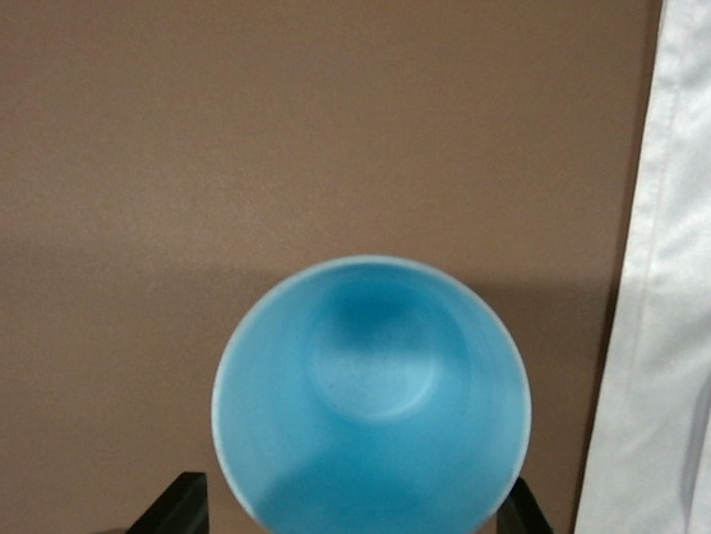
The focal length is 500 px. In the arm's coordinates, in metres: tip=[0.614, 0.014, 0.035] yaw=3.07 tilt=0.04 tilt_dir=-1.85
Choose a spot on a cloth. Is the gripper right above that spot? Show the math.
Cloth: at (684, 488)
Going straight down, the gripper lands at: (353, 499)
Error right in the picture: about 0.134 m
Error up in the picture: about -0.015 m, after correcting for the viewing angle (in raw pixels, the point is above the landing spot)
Picture right, in the arm's axes = (cos(yaw), sin(yaw)) = (cos(3.07), sin(3.07)) = (-0.997, 0.072)
Picture up, in the arm's axes = (-sin(yaw), cos(yaw)) = (-0.072, -0.997)
Move = error right * picture right + error up * picture up = 0.134 * (-0.997, 0.072) + (-0.015) * (-0.072, -0.997) = (-0.133, 0.025) m
Target = tip + move = (0.614, 0.014) + (-0.133, 0.025) = (0.481, 0.039) m
Distance to move = sqrt((-0.133)^2 + 0.025^2) = 0.135 m
Lined up (within 0.02 m)? 0.135 >= 0.02, so no
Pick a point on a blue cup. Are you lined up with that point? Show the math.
Blue cup: at (373, 399)
Going straight down, the gripper lands at: (353, 499)
Error right in the picture: about 0.006 m
Error up in the picture: about 0.025 m
Picture right, in the arm's axes = (cos(yaw), sin(yaw)) = (cos(3.07), sin(3.07)) = (-0.997, 0.072)
Picture up, in the arm's axes = (-sin(yaw), cos(yaw)) = (-0.072, -0.997)
Move = error right * picture right + error up * picture up = 0.006 * (-0.997, 0.072) + 0.025 * (-0.072, -0.997) = (-0.008, -0.024) m
Target = tip + move = (0.614, 0.014) + (-0.008, -0.024) = (0.606, -0.010) m
Distance to move = sqrt((-0.008)^2 + (-0.024)^2) = 0.025 m
Lined up (within 0.02 m)? 0.025 >= 0.02, so no
